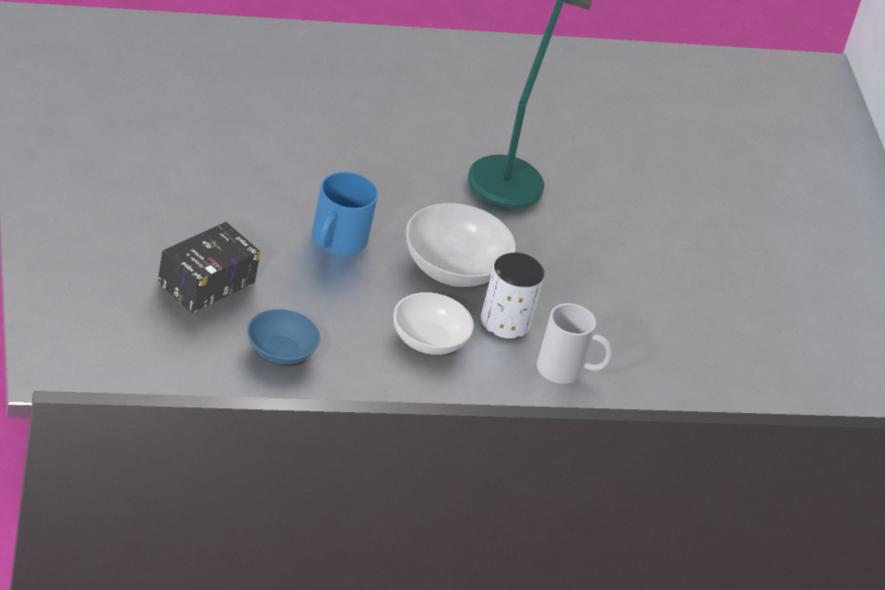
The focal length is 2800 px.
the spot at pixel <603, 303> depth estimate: 13.7 ft
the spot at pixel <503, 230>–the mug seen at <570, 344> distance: 0.9 ft
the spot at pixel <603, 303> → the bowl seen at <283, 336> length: 1.7 ft
